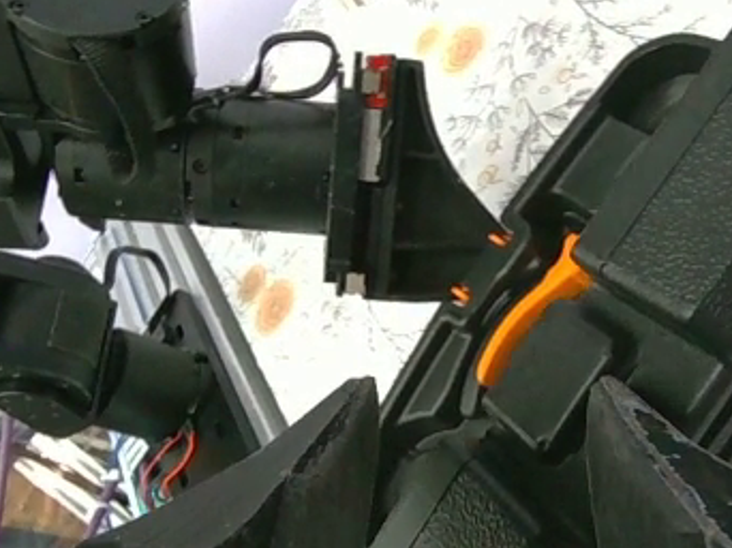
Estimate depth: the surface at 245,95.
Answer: approx. 13.7 in
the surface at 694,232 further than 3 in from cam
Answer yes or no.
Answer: yes
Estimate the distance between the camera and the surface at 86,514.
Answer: approx. 24.6 in
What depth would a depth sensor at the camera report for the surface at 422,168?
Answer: approx. 13.7 in
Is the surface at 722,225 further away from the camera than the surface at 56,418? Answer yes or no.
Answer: no
